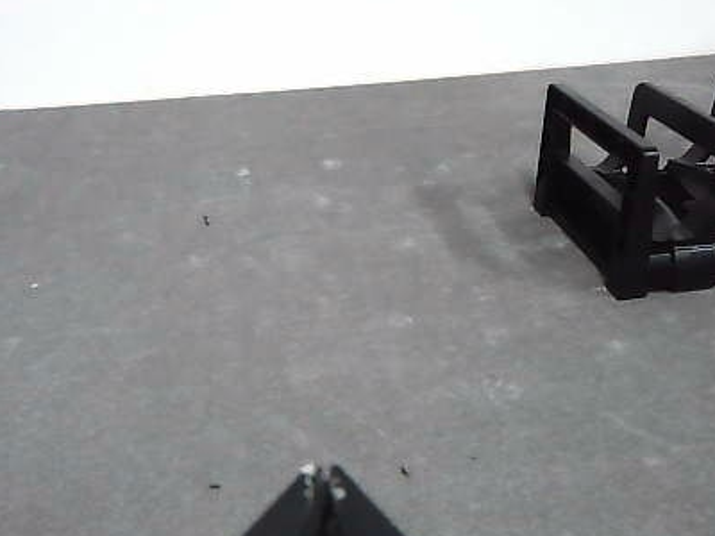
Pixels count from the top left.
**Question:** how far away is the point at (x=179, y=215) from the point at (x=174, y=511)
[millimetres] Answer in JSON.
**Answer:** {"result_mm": 268}

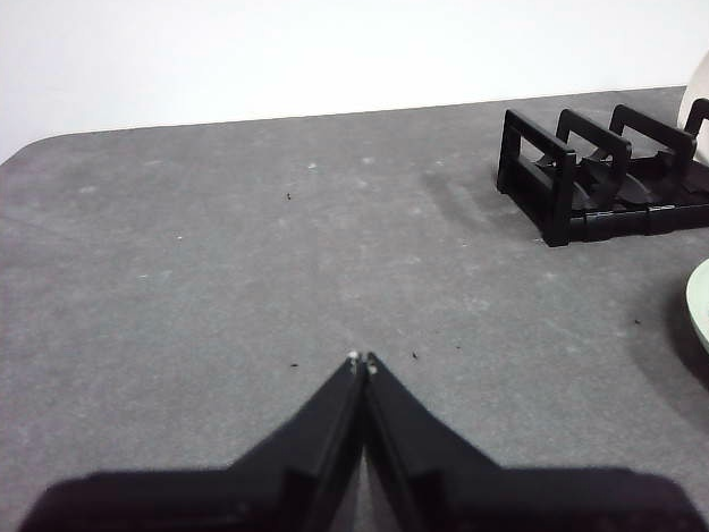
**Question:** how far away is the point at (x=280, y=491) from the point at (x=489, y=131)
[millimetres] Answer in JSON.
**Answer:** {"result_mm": 662}

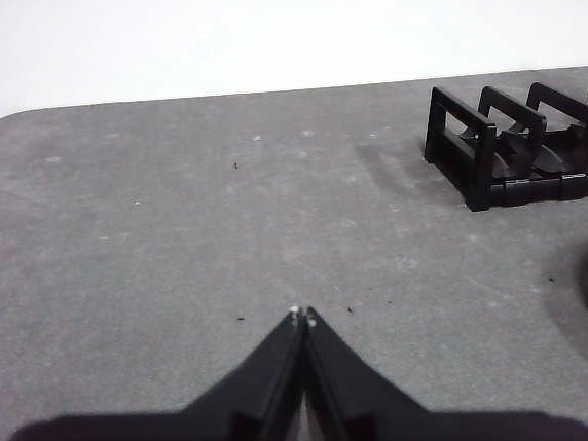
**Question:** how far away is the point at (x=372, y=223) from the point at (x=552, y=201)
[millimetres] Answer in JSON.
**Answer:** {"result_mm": 165}

